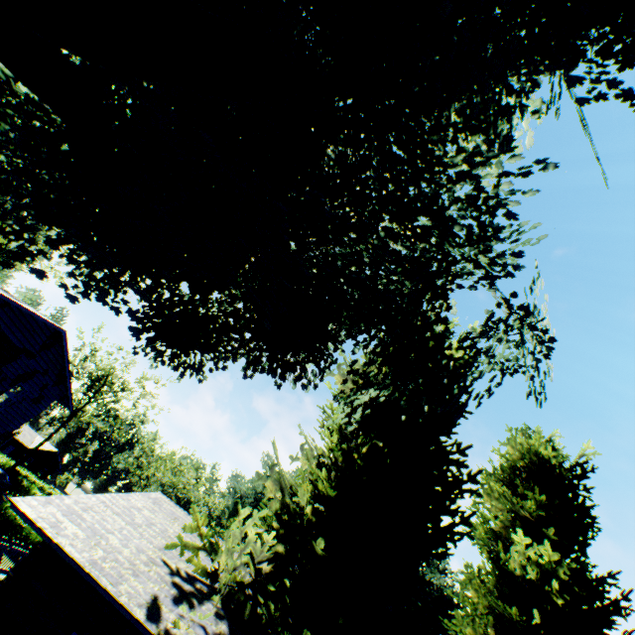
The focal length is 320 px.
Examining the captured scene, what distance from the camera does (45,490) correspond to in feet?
172

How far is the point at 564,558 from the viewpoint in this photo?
695 inches

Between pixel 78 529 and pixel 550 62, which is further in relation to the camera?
pixel 78 529

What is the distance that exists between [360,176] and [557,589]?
70.1 feet

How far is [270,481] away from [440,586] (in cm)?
8140

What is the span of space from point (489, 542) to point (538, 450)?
22.8ft

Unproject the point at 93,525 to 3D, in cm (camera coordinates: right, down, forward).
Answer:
(-561, 521, 796)

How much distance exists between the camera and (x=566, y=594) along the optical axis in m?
16.0

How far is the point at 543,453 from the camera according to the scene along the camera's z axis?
2184cm

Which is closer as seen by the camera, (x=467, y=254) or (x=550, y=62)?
(x=550, y=62)

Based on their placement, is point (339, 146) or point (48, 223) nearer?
point (48, 223)

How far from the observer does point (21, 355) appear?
59.4 ft

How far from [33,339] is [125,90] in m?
14.4

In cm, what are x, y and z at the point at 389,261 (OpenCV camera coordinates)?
(249, -194, 1101)

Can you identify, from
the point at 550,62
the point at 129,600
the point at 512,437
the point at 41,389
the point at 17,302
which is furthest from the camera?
the point at 512,437

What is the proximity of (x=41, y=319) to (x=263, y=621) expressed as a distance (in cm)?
1874

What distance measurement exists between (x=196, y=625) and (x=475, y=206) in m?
12.1

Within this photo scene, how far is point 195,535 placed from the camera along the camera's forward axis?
439 inches

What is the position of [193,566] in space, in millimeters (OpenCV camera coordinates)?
(-3520, 7082, 9047)

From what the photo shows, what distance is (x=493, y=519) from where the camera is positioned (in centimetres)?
2128

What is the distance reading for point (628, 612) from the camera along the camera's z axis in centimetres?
1655

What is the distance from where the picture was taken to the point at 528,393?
34.1 feet

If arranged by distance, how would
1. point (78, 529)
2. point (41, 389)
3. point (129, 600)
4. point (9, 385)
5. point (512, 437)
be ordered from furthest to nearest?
point (512, 437), point (41, 389), point (9, 385), point (78, 529), point (129, 600)
